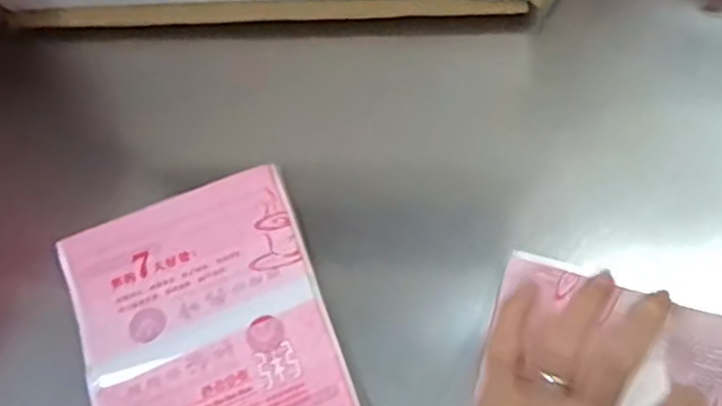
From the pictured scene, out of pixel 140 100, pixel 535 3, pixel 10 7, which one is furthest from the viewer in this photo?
pixel 140 100

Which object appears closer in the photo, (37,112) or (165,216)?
(165,216)

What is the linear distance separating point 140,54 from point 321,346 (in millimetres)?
270

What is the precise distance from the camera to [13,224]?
0.48 metres

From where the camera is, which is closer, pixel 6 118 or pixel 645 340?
pixel 645 340

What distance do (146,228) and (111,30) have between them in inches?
6.38

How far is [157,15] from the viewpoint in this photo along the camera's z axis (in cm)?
47.4

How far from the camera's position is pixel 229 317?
0.37 meters

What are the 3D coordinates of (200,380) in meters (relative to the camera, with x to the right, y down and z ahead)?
(-0.079, 0.092, 0.360)

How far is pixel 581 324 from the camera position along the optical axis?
28.5 centimetres

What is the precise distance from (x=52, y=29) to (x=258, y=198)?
0.21m

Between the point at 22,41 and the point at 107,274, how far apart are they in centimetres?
20.7

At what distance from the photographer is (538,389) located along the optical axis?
11.17 inches

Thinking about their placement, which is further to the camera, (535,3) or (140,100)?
(140,100)

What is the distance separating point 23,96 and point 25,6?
6.1 centimetres

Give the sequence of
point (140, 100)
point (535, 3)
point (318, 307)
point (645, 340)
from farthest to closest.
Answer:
1. point (140, 100)
2. point (535, 3)
3. point (318, 307)
4. point (645, 340)

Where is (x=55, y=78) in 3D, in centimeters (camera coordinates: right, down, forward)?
(-20.3, -8.5, 49.9)

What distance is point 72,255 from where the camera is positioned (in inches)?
15.50

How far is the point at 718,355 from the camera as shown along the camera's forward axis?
30.9 cm

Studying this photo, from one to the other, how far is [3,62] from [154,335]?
0.783 ft

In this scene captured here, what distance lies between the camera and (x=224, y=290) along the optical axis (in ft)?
1.24

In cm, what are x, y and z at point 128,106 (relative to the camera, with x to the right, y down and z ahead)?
(-16.4, -7.0, 52.2)

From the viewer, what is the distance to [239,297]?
0.38m
